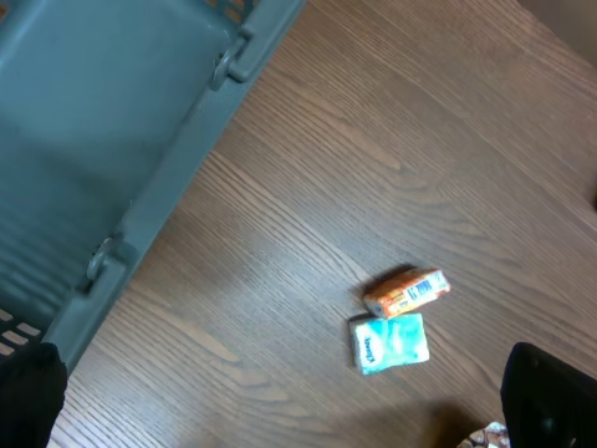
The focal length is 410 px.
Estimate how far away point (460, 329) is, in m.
0.463
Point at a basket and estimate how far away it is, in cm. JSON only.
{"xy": [52, 105], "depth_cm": 40.7}
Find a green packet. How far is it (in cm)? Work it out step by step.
Position in the image: (389, 337)
Edge pixels: (354, 349), (424, 337)
Size in pixels = sqrt((424 - 354)^2 + (349 - 337)^2) = 71 px
True size: about 7.6 cm
Depth = focal length * true size / size in pixels = 410 * 7.6 / 71 = 43.9 cm
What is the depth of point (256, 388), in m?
0.440
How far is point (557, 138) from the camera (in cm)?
48.4
